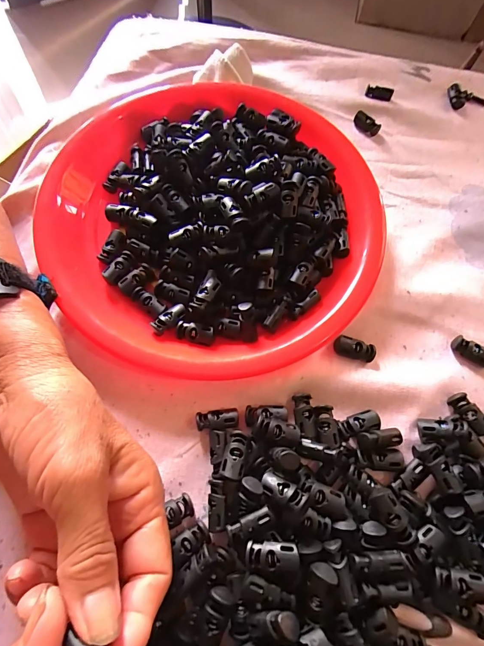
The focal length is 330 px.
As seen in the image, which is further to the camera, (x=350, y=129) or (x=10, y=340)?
(x=350, y=129)

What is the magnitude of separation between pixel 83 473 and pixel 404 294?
0.792ft

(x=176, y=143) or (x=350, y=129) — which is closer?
(x=176, y=143)

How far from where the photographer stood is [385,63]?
35.8 centimetres

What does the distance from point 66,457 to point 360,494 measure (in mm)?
166

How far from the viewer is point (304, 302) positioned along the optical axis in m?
0.243

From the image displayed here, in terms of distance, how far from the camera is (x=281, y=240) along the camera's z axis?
0.246 m

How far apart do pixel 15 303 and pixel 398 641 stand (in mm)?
279

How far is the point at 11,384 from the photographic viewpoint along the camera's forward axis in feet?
0.540

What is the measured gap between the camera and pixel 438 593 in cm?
18.8

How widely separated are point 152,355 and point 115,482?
0.077 meters

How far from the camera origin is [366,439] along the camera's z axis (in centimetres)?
21.2

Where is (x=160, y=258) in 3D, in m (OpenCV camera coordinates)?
(-0.062, -0.050, 0.249)

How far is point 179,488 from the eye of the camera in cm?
21.0

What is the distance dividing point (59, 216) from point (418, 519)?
1.019ft

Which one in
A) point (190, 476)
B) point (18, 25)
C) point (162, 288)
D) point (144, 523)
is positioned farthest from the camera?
point (18, 25)

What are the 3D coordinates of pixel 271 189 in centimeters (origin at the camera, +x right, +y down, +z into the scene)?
(2.1, -9.7, 23.8)

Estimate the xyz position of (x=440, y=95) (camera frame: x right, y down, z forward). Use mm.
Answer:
(211, -244, 356)

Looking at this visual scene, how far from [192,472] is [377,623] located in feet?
0.394

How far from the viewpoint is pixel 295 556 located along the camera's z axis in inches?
6.91

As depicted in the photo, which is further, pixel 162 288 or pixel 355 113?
pixel 355 113

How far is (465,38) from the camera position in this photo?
1161 millimetres

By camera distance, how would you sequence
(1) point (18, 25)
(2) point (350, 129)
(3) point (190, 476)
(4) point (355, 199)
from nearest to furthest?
(3) point (190, 476) → (4) point (355, 199) → (2) point (350, 129) → (1) point (18, 25)
